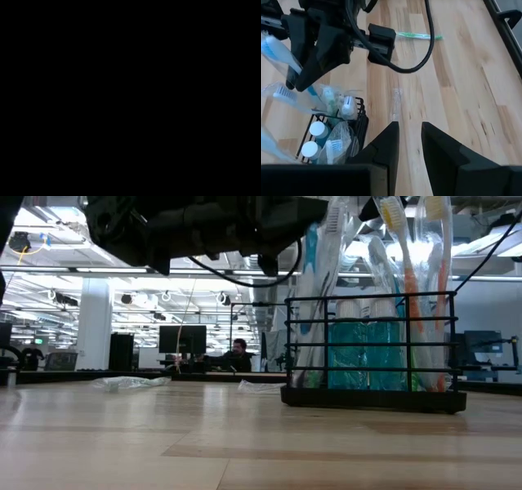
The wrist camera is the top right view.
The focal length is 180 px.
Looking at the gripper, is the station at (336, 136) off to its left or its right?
left
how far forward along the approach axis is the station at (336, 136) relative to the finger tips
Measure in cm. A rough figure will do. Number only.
4
